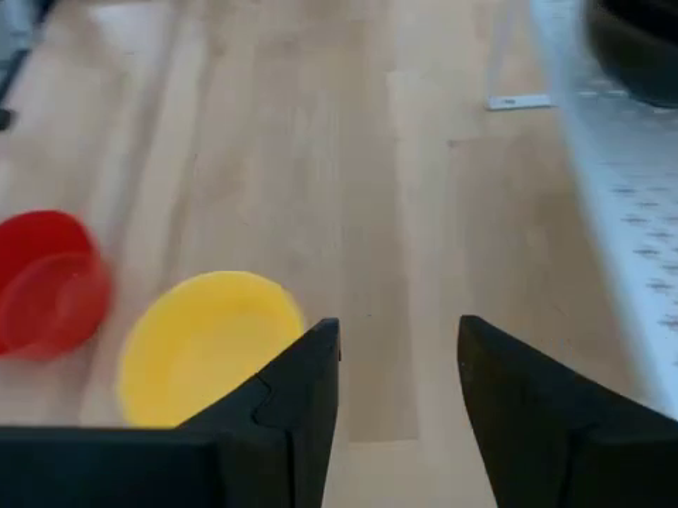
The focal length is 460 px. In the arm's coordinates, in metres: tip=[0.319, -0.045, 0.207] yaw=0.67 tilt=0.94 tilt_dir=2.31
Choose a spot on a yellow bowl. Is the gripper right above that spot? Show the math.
Yellow bowl: pixel (201, 346)
Where the gripper would land: (402, 470)
Offset right in the picture ≈ -0.138 m
Offset up in the picture ≈ 0.083 m
Picture right, in the arm's axes = (cos(yaw), sin(yaw)) = (cos(0.67), sin(0.67)) = (0.784, 0.621)
Picture up, in the arm's axes = (-sin(yaw), cos(yaw)) = (-0.621, 0.784)
Move = offset right * picture right + offset up * picture up = -0.138 * (0.784, 0.621) + 0.083 * (-0.621, 0.784) = (-0.160, -0.021) m
Target = tip + move = (0.319, -0.045) + (-0.160, -0.021) = (0.159, -0.066) m
Length of the move = sqrt((-0.160)^2 + (-0.021)^2) = 0.161 m
Lined up (within 0.02 m)? 0.161 >= 0.02, so no
